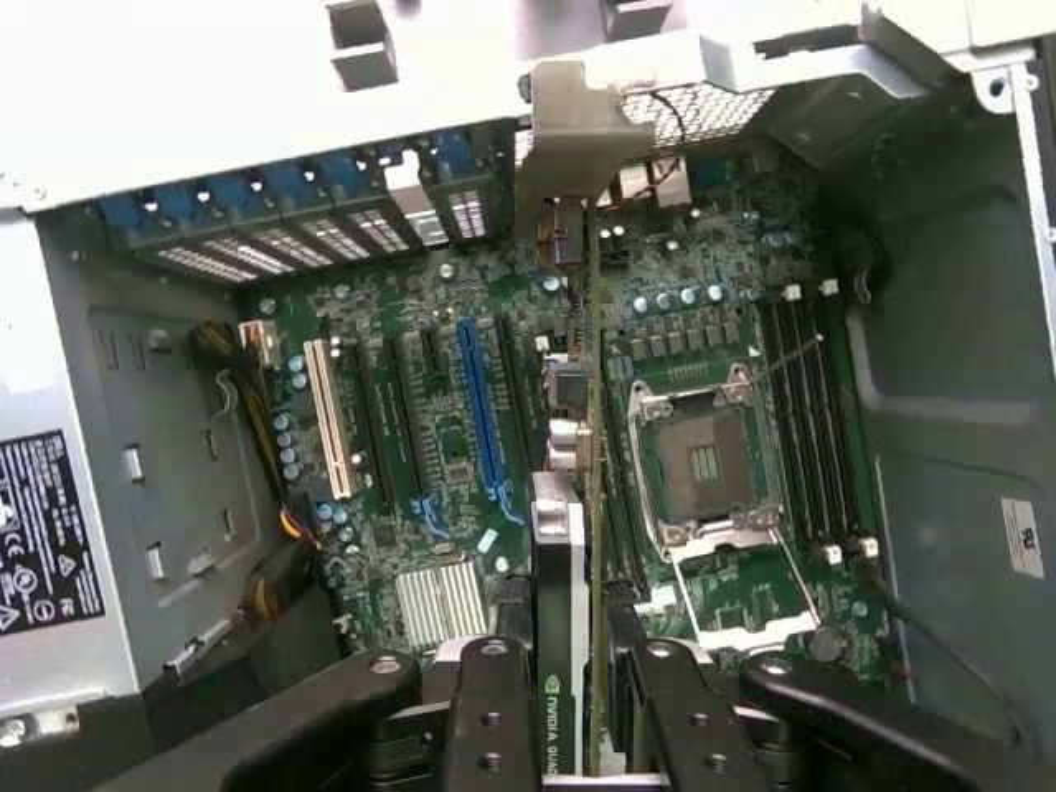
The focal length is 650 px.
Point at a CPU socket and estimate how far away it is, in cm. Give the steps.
Position in the image: (698, 441)
Opposite edges: (690, 390), (716, 548)
Apparent size = √((716 - 690)² + (548 - 390)²) = 160 px
True size ≈ 8.8 cm
Distance from the camera = focal length × true size / apparent size = 650 × 8.8 / 160 = 35.8 cm
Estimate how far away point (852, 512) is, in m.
0.36
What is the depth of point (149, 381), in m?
0.26
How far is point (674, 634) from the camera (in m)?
0.36
